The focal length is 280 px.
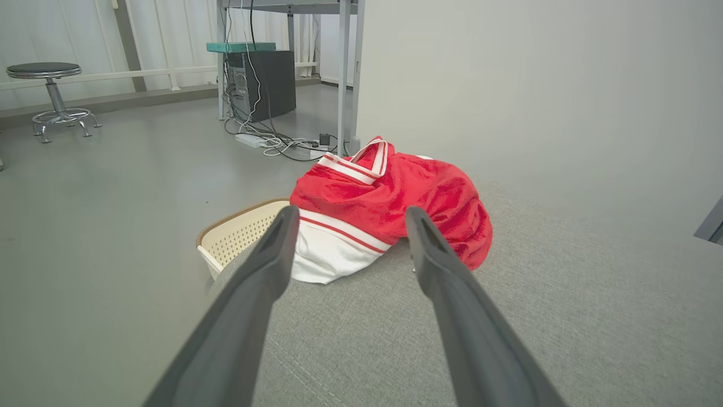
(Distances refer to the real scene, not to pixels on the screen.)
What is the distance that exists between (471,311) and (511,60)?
2.672ft

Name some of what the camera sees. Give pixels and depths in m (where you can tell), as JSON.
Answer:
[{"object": "round stool", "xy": [46, 70]}, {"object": "dark computer tower", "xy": [271, 85], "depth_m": 1.703}]

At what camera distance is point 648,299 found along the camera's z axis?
0.270m

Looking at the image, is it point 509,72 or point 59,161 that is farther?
point 59,161

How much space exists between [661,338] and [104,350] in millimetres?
870

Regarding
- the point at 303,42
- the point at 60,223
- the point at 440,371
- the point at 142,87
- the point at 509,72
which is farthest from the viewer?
the point at 303,42

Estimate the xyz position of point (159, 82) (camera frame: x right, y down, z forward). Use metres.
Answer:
(-1.437, -0.810, 1.925)

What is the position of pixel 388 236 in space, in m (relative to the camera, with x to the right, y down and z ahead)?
(0.029, 0.043, 0.291)

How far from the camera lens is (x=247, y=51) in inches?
57.41

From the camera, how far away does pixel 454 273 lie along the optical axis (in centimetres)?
7.4

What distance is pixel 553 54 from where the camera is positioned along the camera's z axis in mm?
639

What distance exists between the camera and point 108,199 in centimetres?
102.3

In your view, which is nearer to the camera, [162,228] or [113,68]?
[162,228]

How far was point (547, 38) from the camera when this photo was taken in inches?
24.98

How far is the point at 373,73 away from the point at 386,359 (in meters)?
0.895

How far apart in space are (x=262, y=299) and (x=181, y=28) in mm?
2465

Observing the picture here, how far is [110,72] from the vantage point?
173.1cm

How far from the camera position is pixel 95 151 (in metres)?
1.376
